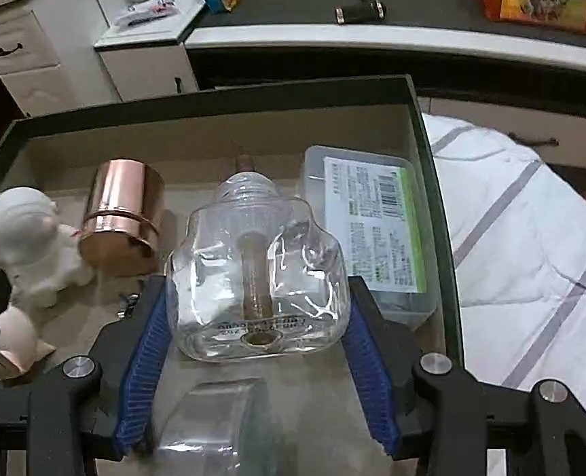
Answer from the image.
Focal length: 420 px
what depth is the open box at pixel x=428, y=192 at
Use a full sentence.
Relative to the camera, the open box at pixel x=428, y=192 sits at a depth of 18.7 cm.
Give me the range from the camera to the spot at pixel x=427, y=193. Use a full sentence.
The depth of the spot at pixel x=427, y=193 is 18.9 cm.
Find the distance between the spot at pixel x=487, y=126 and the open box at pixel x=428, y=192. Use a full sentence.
The direct distance between the spot at pixel x=487, y=126 and the open box at pixel x=428, y=192 works out to 91.8 cm.
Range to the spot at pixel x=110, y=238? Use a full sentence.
The spot at pixel x=110, y=238 sits 20.1 cm from the camera.
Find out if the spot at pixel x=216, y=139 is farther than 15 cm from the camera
yes
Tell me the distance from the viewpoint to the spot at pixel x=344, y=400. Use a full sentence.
The spot at pixel x=344, y=400 is at a depth of 17.8 cm.
